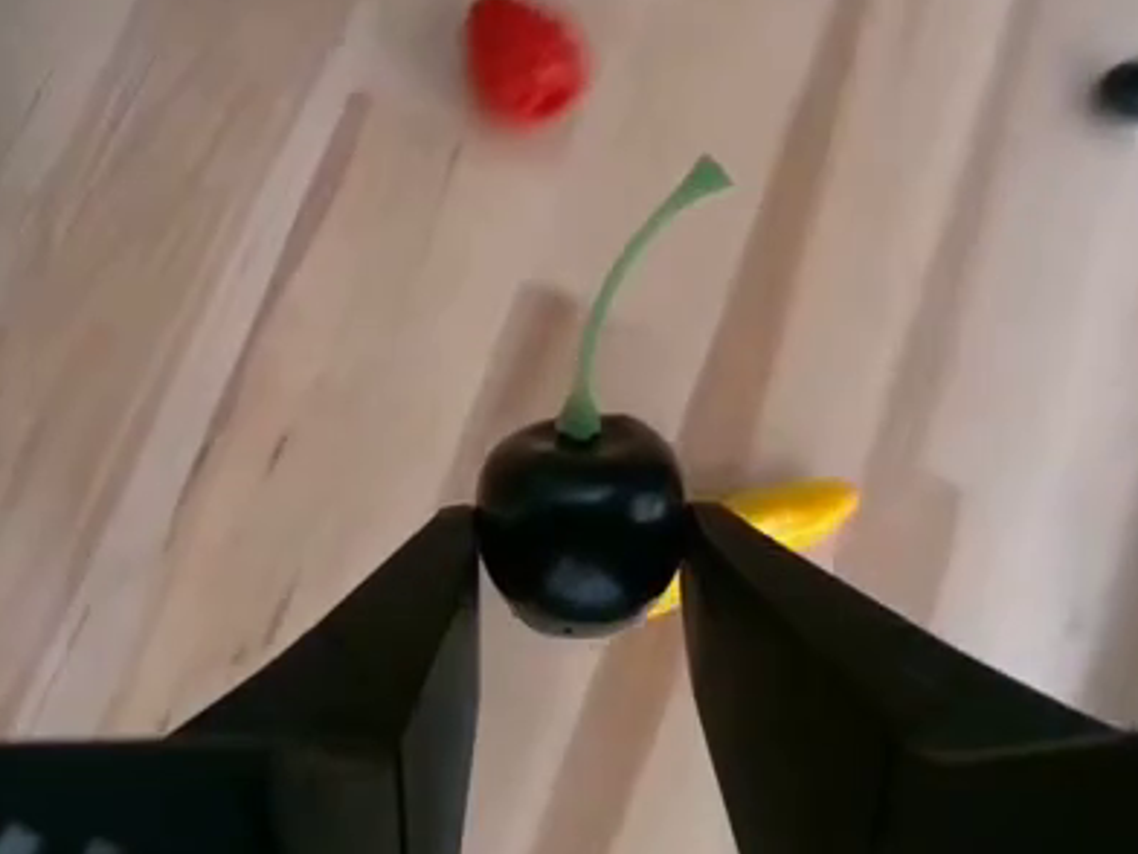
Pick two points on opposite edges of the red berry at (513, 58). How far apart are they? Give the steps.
True span ≈ 2.2 cm
Opposite edges: (468, 58), (584, 58)
Apparent span = 584 - 468 = 116 px
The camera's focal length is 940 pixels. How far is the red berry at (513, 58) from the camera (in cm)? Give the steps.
Depth = focal length · true span / apparent span = 940 · 2.2 / 116 = 17.8 cm
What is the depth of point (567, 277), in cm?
19.5
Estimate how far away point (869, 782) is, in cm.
6.1
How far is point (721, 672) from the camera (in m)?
0.088
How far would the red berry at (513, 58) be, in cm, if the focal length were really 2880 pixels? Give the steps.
Depth = focal length · true span / apparent span = 2880 · 2.2 / 116 = 54.6 cm
